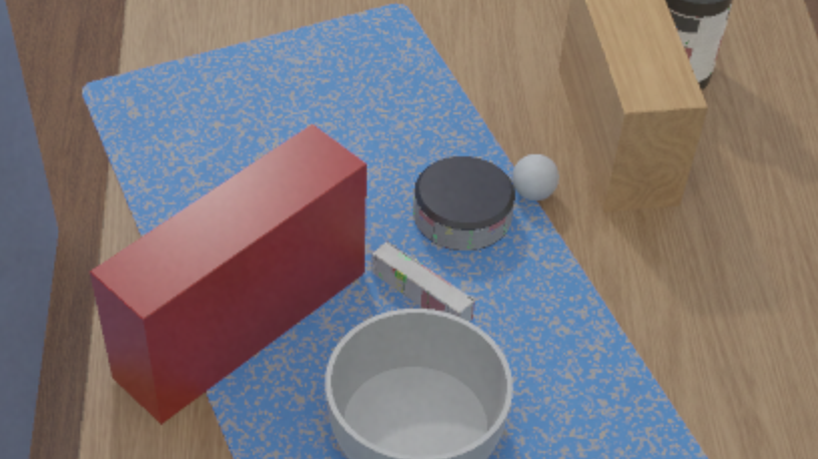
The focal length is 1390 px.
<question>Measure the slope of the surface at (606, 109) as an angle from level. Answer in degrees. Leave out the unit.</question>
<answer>90</answer>
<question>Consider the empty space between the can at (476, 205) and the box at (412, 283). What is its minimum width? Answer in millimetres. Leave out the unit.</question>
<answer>39</answer>
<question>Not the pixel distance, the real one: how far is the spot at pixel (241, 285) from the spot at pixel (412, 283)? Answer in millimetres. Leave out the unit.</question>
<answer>162</answer>
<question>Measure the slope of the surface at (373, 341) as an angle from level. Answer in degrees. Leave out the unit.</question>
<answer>85</answer>
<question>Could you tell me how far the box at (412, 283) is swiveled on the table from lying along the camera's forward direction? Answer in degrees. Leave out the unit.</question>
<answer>52</answer>
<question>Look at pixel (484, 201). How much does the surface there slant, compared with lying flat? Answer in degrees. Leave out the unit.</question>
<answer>0</answer>
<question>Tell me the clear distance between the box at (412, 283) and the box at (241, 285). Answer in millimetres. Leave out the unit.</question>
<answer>6</answer>
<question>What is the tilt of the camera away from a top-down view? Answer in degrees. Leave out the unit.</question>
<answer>42</answer>
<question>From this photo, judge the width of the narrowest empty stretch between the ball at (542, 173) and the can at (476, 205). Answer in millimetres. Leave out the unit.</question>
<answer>7</answer>
